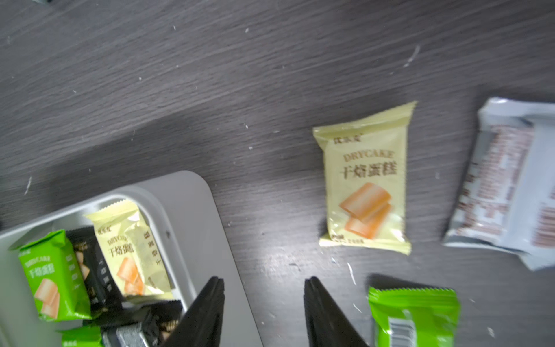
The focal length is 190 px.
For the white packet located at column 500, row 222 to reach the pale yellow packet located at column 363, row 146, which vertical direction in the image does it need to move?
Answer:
up
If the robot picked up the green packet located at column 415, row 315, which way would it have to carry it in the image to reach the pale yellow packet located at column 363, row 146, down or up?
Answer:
up
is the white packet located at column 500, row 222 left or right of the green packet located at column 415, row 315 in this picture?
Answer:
right
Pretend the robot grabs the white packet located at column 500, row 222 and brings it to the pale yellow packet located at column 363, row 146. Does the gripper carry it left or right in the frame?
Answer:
left
